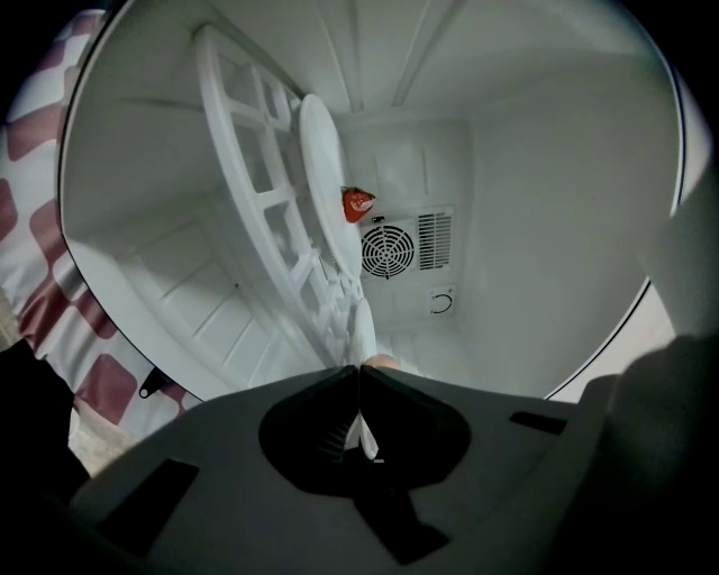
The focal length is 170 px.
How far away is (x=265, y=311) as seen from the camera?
31.2cm

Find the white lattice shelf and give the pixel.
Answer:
(265,212)

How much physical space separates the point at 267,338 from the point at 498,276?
1.298 feet

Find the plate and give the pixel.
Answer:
(363, 328)

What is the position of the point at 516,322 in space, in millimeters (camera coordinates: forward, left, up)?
(147, -174, -43)

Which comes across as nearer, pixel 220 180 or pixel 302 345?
pixel 220 180

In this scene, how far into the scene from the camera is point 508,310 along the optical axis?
159 millimetres

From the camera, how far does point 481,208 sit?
17.6 cm

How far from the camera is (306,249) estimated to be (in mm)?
82

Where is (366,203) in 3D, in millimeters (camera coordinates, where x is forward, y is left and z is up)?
(156, -7, 78)

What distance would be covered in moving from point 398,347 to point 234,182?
31.7cm

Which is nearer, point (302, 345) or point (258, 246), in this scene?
point (258, 246)

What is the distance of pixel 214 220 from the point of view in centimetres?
20.6

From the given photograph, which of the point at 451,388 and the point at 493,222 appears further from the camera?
the point at 493,222

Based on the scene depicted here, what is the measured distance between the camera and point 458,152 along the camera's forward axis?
158mm

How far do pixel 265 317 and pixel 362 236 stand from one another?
9.84 inches

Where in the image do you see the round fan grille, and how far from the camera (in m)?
(388, 249), 0.230 m

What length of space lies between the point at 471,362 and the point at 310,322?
280 mm

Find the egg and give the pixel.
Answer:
(381,363)

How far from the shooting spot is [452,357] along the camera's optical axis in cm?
25.4

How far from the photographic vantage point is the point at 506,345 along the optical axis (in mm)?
165
